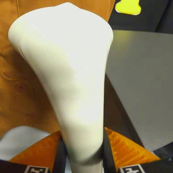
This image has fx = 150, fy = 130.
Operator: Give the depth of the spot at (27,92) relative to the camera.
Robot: 20.2 cm
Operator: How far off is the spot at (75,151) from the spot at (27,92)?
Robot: 12.9 cm
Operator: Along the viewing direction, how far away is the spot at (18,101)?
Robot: 20.7 cm
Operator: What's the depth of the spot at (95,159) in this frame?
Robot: 11.5 cm
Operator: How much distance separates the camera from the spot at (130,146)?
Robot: 10.9 cm
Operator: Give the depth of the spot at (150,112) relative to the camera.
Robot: 18.1 cm
